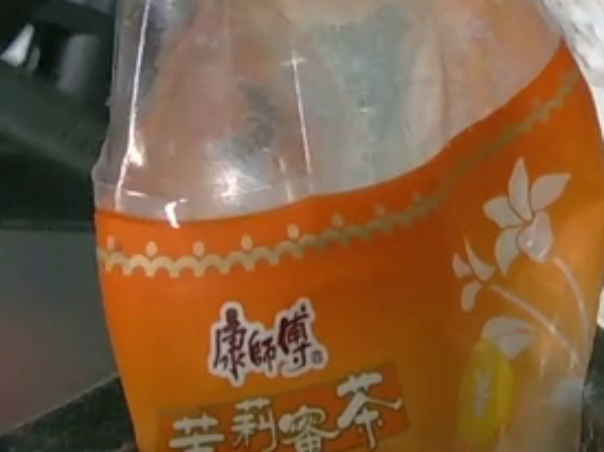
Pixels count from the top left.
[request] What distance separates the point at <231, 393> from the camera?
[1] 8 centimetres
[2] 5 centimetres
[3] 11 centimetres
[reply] [1]
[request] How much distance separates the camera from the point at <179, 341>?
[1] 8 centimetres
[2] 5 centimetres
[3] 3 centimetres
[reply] [1]
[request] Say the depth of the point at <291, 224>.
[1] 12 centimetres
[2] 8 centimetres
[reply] [2]
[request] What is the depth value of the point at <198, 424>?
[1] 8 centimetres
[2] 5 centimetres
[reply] [1]
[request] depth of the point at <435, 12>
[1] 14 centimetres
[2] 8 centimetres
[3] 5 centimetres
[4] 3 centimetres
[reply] [2]
